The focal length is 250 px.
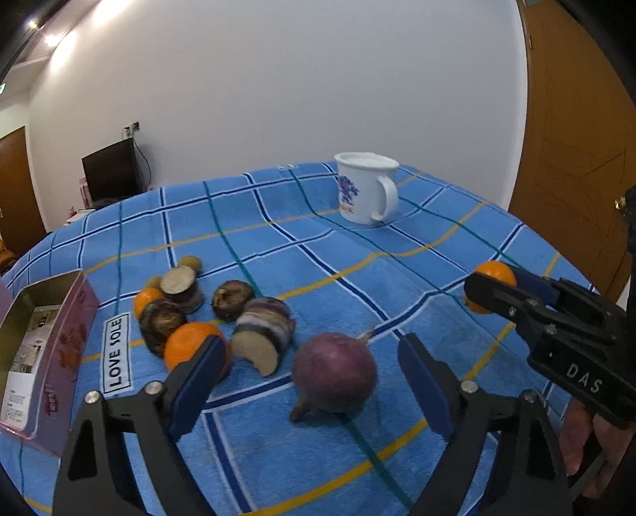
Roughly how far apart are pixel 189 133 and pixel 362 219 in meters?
1.425

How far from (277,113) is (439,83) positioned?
878 mm

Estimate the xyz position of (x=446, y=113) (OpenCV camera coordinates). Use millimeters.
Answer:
(699, -822, 918)

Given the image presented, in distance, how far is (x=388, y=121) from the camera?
1021 mm

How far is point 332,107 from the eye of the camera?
103.3 cm

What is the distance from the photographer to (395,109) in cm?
97.6

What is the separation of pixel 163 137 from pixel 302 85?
977 mm

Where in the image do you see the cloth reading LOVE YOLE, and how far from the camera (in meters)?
(116, 355), 0.153 meters

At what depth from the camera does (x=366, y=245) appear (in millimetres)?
282

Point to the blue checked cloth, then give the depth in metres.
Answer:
[398, 302], 0.212 metres

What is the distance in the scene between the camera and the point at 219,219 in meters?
0.343

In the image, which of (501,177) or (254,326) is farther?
(501,177)

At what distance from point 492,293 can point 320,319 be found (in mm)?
134

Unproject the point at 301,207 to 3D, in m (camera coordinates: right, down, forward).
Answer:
(-0.017, -0.105, 0.391)

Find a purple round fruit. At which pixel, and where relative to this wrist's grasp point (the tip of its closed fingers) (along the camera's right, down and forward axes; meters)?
(335,373), offset (0.012, 0.017, -0.016)

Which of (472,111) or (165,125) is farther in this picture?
(165,125)

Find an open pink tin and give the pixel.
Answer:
(48, 357)

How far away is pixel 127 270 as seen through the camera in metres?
0.247

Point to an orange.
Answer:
(191,345)

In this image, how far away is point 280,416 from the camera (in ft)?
0.432

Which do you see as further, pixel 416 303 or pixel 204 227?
pixel 204 227

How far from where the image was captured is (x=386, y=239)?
31.8 cm
